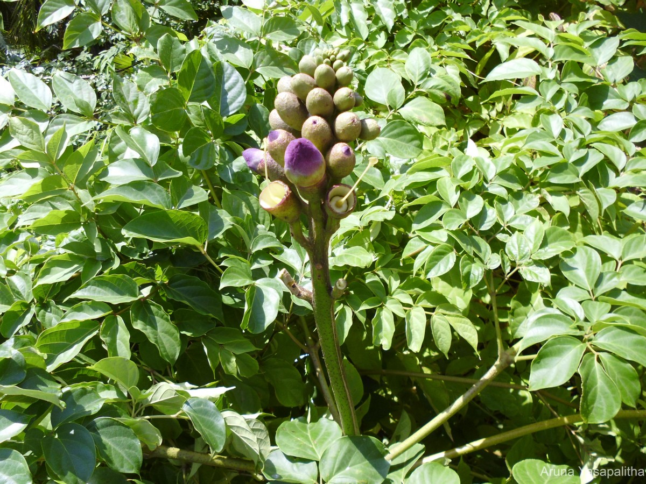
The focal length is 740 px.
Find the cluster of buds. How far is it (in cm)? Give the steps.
Location: (312, 139)
Edge pixels: (294, 221), (334, 48)
Apparent size = sqrt((334 - 294)^2 + (221 - 48)^2) = 178 px
True size ≈ 15.4 cm
Depth = focal length * true size / apparent size = 740 * 15.4 / 178 = 64.0 cm
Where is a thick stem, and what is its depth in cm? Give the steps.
Location: (329, 324)
Edge pixels: (313, 204), (346, 434)
Apparent size = sqrt((346 - 313)^2 + (434 - 204)^2) = 232 px
True size ≈ 22.1 cm
Depth = focal length * true size / apparent size = 740 * 22.1 / 232 = 70.5 cm
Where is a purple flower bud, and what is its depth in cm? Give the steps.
Location: (303, 163)
Edge pixels: (296, 139), (310, 186)
Apparent size = sqrt((310 - 296)^2 + (186 - 139)^2) = 49 px
True size ≈ 3.9 cm
Depth = focal length * true size / apparent size = 740 * 3.9 / 49 = 58.9 cm
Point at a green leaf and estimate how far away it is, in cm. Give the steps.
Location: (168, 227)
Edge pixels: (124, 226), (207, 229)
Apparent size = sqrt((207 - 124)^2 + (229 - 226)^2) = 83 px
True size ≈ 9.2 cm
Depth = focal length * true size / apparent size = 740 * 9.2 / 83 = 82.0 cm
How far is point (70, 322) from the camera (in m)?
0.803
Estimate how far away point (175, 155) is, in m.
0.982
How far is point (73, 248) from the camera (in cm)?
85.4
